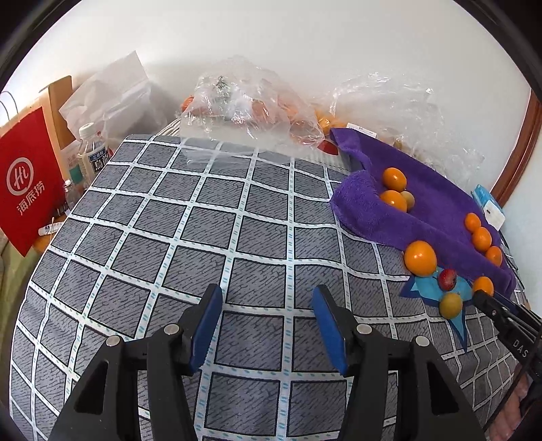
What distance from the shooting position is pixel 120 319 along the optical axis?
9.3cm

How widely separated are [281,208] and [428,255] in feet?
0.469

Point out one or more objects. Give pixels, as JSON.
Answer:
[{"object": "red paper bag", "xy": [27, 183]}]

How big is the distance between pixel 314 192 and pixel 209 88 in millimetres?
206

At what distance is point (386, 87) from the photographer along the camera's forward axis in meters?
0.275

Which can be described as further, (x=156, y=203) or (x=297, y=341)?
(x=156, y=203)

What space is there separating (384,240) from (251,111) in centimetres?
22.2

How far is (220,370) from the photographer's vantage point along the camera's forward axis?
9.3 cm

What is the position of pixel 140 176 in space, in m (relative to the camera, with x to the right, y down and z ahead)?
(-0.126, -0.058, 0.174)

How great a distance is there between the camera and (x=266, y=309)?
0.401 ft

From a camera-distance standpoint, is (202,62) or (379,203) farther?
(202,62)

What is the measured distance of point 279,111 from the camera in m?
0.247

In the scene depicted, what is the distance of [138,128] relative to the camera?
319 millimetres

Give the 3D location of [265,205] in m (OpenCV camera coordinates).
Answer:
(-0.002, -0.026, 0.181)

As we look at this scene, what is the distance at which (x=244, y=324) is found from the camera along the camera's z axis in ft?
0.374

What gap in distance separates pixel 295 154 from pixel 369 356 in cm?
22.9

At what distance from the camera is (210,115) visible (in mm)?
222

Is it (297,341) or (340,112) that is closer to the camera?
(297,341)
